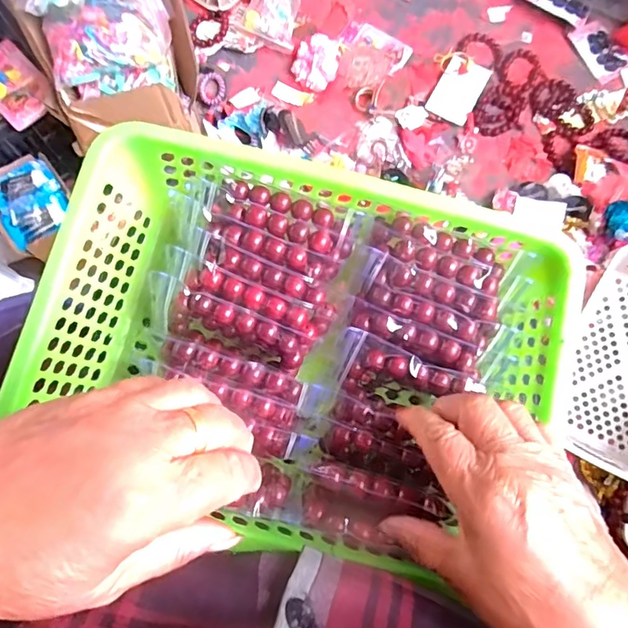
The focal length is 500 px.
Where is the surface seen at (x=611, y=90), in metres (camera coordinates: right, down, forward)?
(0.584, -0.439, 0.989)

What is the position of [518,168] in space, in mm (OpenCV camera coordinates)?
(379, -270, 933)

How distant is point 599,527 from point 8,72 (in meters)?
0.857

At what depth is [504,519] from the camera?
223mm

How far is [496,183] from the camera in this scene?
916mm

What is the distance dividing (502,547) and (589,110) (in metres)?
0.999

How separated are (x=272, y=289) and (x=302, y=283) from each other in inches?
0.79

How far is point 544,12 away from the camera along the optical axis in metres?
1.021

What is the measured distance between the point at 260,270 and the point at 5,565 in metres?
0.206

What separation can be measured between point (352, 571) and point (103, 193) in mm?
267

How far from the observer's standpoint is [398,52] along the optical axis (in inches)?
38.54

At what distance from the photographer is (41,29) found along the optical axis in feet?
2.050

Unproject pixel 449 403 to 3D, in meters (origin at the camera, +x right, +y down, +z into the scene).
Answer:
(0.075, 0.050, 0.280)

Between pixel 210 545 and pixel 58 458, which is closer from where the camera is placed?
pixel 58 458

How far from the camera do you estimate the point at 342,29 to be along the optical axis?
3.269ft

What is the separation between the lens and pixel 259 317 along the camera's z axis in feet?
1.048

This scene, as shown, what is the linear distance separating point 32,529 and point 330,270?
0.235 metres

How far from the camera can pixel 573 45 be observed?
1.017 meters

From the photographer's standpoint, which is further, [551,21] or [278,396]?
[551,21]

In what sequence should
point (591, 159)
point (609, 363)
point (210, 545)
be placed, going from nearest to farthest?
point (210, 545) < point (609, 363) < point (591, 159)

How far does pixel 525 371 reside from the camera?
0.338m

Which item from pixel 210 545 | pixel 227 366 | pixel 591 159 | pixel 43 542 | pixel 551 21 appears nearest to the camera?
pixel 43 542

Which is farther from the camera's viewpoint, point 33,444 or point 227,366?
point 227,366
